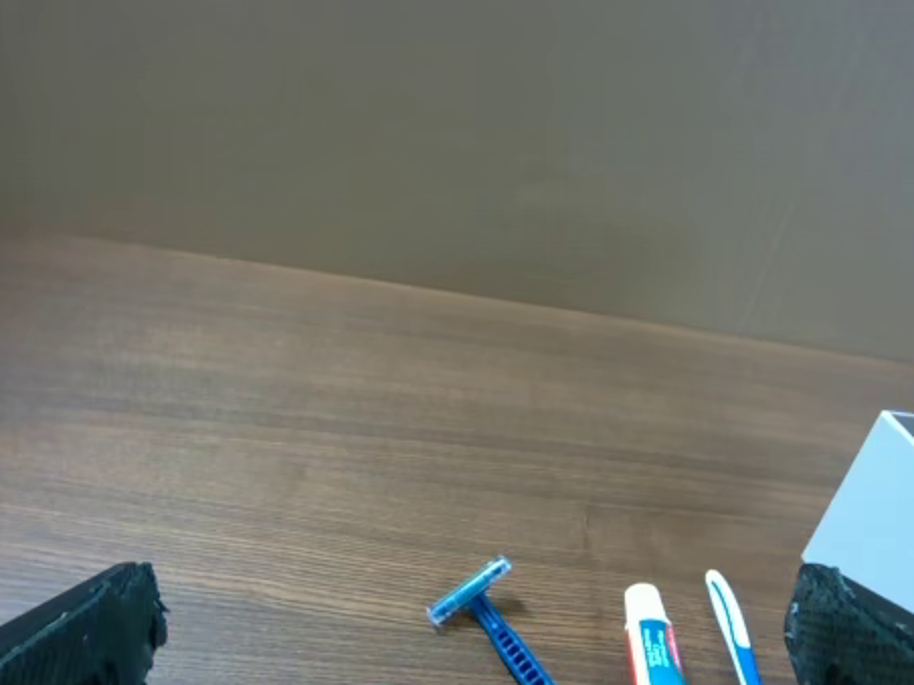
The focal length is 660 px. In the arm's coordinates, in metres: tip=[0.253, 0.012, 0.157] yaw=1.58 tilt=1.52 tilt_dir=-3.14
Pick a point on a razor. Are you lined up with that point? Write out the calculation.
Razor: pixel (496, 621)
Spot straight below the gripper: below the image
Offset right in the image ≈ 0.035 m
Offset up in the image ≈ 0.134 m
Image right, in the arm's axes = (cos(yaw), sin(yaw)) = (cos(1.58), sin(1.58)) = (-0.009, 1.000)
Image up, in the arm's axes = (-sin(yaw), cos(yaw)) = (-1.000, -0.009)
Move = offset right × image right + offset up × image up = 0.035 × (-0.009, 1.000) + 0.134 × (-1.000, -0.009) = (-0.134, 0.034) m
Goal = tip + move = (0.253, 0.012) + (-0.134, 0.034) = (0.119, 0.046) m
Length of the move = √((-0.134)² + 0.034²) = 0.138 m
Lined up (within 0.02 m)? 0.138 ≥ 0.02, so no
